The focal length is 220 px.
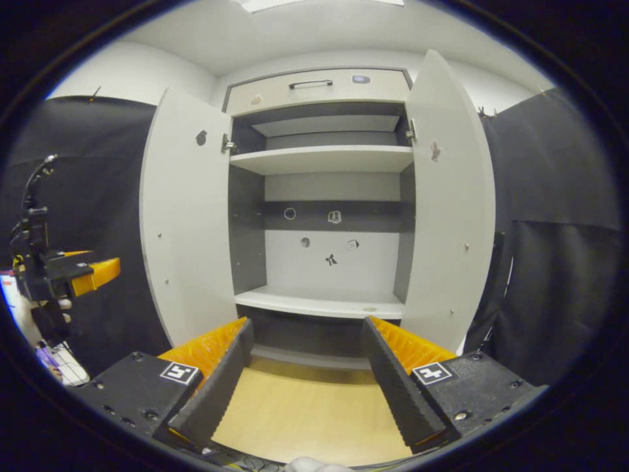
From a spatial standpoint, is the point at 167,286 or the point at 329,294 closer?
the point at 167,286

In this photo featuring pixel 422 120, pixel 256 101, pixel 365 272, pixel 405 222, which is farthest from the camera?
pixel 365 272

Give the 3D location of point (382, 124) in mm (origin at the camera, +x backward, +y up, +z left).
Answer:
(-571, 414, -226)

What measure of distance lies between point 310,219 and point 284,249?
0.170 m

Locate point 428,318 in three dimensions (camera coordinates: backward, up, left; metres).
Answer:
(-0.295, -0.157, -0.196)

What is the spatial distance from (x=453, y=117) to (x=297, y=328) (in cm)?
84.7

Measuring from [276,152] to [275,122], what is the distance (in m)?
0.226

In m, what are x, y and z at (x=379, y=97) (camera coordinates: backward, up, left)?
(-0.394, 0.390, -0.166)

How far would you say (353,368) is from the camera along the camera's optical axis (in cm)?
57.3

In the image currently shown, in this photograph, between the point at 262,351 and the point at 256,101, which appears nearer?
the point at 256,101

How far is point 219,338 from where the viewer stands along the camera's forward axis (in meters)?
0.105

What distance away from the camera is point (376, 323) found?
0.437ft

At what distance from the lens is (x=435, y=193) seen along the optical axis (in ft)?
0.997

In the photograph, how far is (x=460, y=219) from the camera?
0.717 ft

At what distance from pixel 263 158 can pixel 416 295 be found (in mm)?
513

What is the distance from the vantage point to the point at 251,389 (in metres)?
0.519

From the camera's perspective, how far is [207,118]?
38.9 cm

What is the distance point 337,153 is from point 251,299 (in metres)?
0.513

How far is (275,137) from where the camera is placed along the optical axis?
2.419ft

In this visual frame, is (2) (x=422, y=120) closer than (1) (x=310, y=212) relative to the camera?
Yes

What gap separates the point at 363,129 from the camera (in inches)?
25.03

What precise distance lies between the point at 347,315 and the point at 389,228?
396 millimetres

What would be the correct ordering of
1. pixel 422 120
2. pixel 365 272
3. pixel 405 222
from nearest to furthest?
1. pixel 422 120
2. pixel 405 222
3. pixel 365 272
